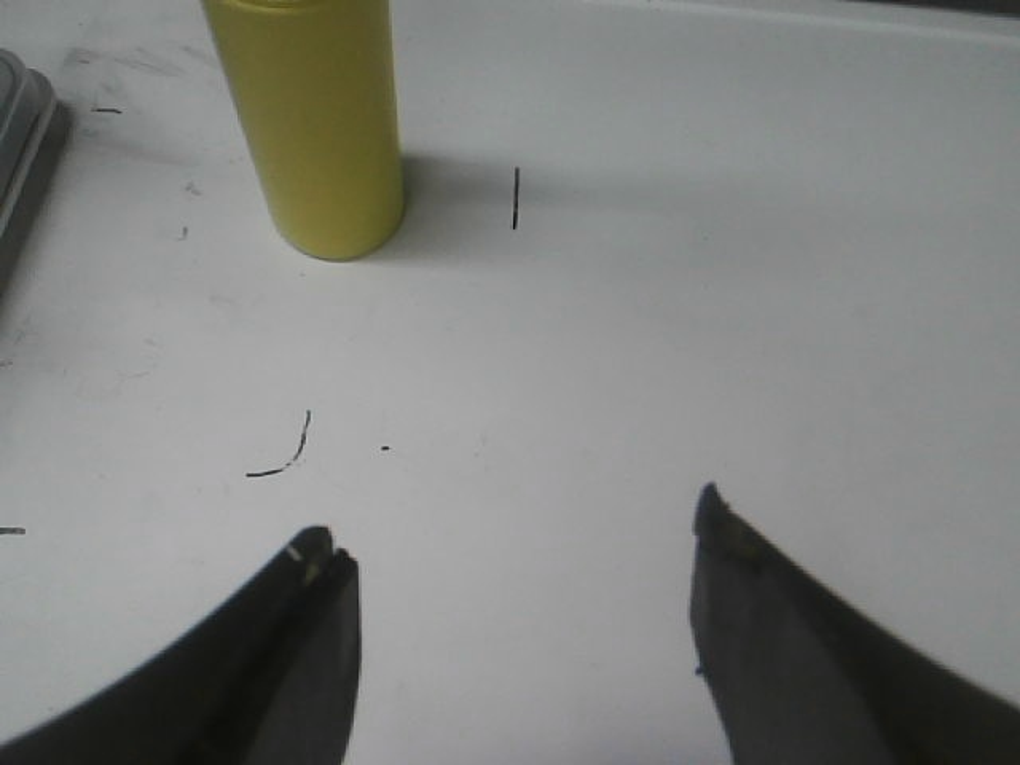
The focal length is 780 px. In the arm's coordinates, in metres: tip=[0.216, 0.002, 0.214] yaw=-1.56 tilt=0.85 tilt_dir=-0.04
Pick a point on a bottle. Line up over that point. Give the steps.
Bottle: pixel (306, 62)
Going straight down, the gripper lands at: (498, 704)
Gap right in the image: about -0.065 m
Gap up in the image: about 0.188 m
Image right, in the arm's axes = (cos(yaw), sin(yaw)) = (cos(-1.56), sin(-1.56)) = (0.011, -1.000)
Image up, in the arm's axes = (-sin(yaw), cos(yaw)) = (1.000, 0.011)
Move = gap right * image right + gap up * image up = -0.065 * (0.011, -1.000) + 0.188 * (1.000, 0.011) = (0.187, 0.067) m
New position = tip + move = (0.216, 0.002) + (0.187, 0.067) = (0.403, 0.069) m
Distance to move = sqrt(0.187^2 + 0.067^2) = 0.199 m
Lined up before moving (within 0.02 m)? 0.199 >= 0.02, so no
